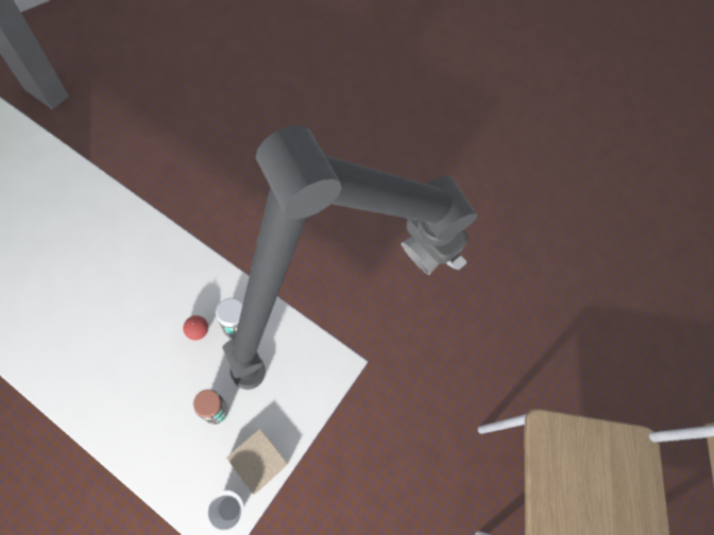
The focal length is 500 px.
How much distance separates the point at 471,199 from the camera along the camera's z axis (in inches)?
97.24

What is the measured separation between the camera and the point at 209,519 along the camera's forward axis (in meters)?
0.964

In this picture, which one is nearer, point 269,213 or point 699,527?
point 269,213

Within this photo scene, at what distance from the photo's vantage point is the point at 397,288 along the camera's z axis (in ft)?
7.338

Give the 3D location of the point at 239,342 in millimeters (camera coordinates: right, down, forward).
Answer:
(-211, 134, 873)

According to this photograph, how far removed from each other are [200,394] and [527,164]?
7.008 ft

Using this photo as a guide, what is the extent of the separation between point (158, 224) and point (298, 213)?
923mm

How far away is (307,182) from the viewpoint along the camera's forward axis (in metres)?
0.448

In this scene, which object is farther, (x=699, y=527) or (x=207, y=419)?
(x=699, y=527)

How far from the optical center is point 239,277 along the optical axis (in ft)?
4.109

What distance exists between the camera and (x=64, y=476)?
1763 millimetres

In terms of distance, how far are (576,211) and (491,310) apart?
70.9cm

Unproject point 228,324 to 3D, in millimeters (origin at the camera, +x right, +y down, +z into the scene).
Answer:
(-285, 126, 1080)

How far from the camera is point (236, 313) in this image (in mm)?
1090

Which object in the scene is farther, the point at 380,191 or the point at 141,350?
the point at 141,350

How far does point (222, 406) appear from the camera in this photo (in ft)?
3.319

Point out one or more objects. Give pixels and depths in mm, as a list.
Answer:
- cup (224, 511): 1041 mm
- can (228, 315): 1086 mm
- jar (210, 407): 985 mm
- box (256, 461): 1055 mm

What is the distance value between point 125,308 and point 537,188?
6.729ft
